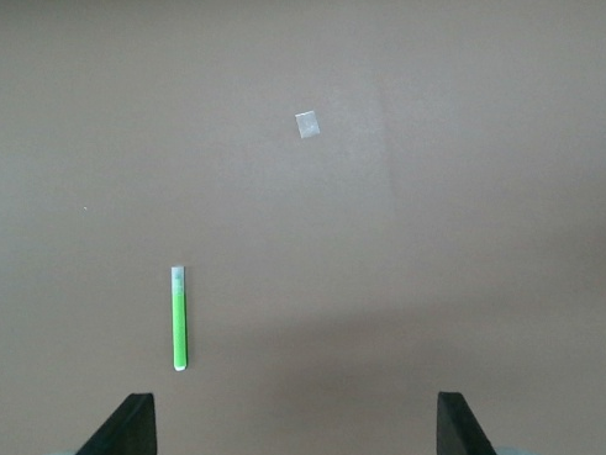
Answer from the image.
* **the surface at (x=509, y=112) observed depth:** 556 millimetres
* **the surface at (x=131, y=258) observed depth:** 600 millimetres
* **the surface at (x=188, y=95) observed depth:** 589 millimetres
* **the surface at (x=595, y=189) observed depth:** 550 millimetres
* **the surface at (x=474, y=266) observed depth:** 566 millimetres
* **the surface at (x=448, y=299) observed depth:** 569 millimetres
